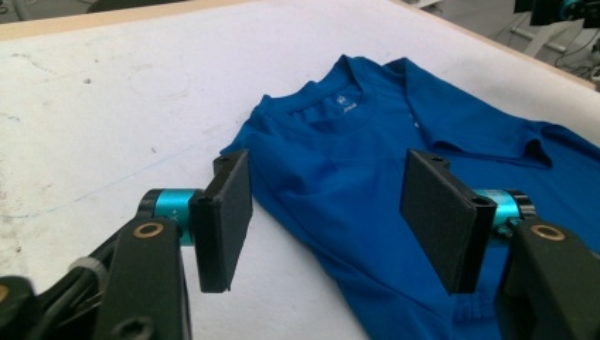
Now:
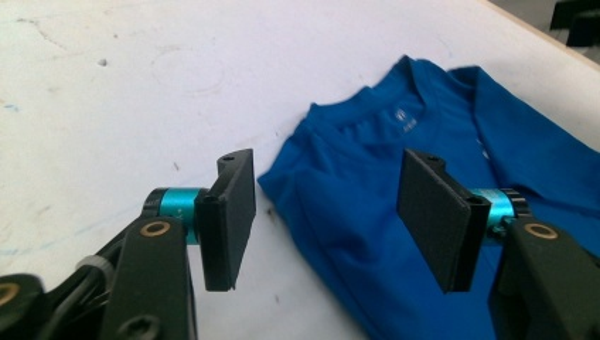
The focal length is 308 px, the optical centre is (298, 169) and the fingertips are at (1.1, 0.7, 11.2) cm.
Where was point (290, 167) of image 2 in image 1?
[247, 142]
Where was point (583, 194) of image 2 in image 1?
[500, 147]
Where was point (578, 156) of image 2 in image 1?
[495, 119]
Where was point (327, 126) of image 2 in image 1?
[277, 111]
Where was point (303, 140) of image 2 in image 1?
[257, 122]
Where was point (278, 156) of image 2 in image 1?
[236, 136]
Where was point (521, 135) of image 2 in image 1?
[445, 107]
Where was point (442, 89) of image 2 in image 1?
[377, 79]
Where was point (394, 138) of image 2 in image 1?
[335, 115]
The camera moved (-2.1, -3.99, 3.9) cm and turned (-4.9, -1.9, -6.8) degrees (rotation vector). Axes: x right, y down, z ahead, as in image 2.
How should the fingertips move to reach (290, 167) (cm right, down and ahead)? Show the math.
Match in image 1: (247, 142)
Lens distortion: small
With the camera's turn undone = (247, 142) rotated by (4.9, 1.9, 6.8) degrees = (262, 110)
Disparity in y = 110 - 167 = -57 px
Pixels from centre = 110 - 169 = -59 px
Depth = (focal length * move down - pixels from centre * move ahead) / disparity = (308 * (-3.99) - (-59) * 3.9) / (-57) = (-1228.92 - (-230.1)) / (-57) = -998.82 / (-57) = 17.5 cm
Right of the camera = (x - centre x) * depth / focal length = (290 - 298) * 17.5 / 308 = -0.5 cm
Down from the camera = (y - centre y) * depth / focal length = (167 - 169) * 17.5 / 308 = -0.1 cm
From the fingertips = (right, down, depth) - fingertips = (-0.5, -0.1, 17.5) - (1.1, 0.7, 11.2) = (-1.6, -0.8, 6.3) cm
Would closing now pinch that exact spot? no
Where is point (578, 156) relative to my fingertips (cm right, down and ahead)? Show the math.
Match in image 1: (495, 119)
Lens distortion: small
With the camera's turn undone = (495, 119) rotated by (4.9, 1.9, 6.8) degrees = (519, 116)
Disparity in x = 519 - 578 = -59 px
Pixels from centre = 519 - 298 = 221 px
Depth = (focal length * move right - pixels from centre * move ahead) / disparity = (308 * (-2.1) - 221 * 3.9) / (-59) = (-646.8 - 861.9) / (-59) = -1508.7 / (-59) = 25.6 cm
Right of the camera ~ 23.5 cm
Down from the camera ~ -1.1 cm
From the fingertips = (right, down, depth) - fingertips = (23.5, -1.1, 25.6) - (1.1, 0.7, 11.2) = (22.4, -1.8, 14.4) cm
Would closing now pinch that exact spot? no
